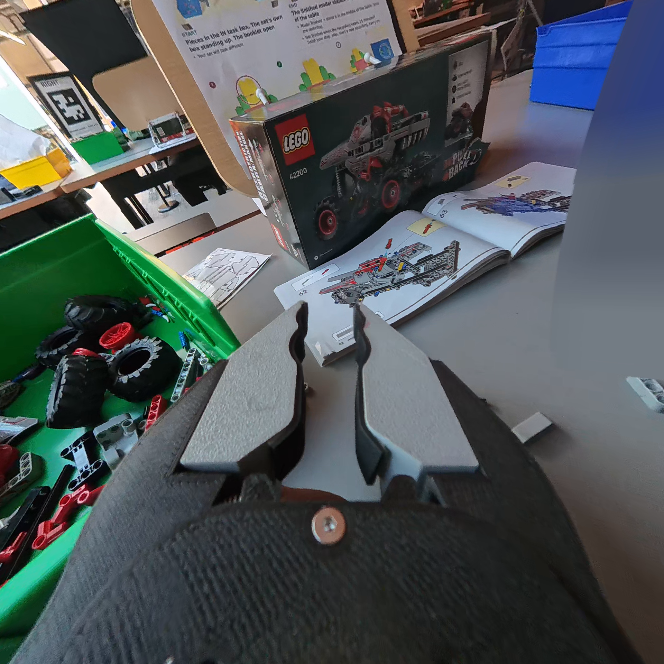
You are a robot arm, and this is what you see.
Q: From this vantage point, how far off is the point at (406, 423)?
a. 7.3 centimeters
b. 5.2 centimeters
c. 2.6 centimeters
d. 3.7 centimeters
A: a. 7.3 centimeters
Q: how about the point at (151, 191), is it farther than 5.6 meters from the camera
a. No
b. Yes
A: a. No
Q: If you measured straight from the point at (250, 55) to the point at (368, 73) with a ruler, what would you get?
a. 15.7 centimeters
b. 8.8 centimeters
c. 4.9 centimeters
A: a. 15.7 centimeters
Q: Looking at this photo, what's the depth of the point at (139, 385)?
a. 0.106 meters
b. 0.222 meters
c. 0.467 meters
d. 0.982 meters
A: b. 0.222 meters
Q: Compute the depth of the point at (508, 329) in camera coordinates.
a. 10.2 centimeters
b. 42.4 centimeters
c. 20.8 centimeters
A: c. 20.8 centimeters
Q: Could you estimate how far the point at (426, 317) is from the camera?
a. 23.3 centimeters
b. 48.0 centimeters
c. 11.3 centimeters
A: a. 23.3 centimeters
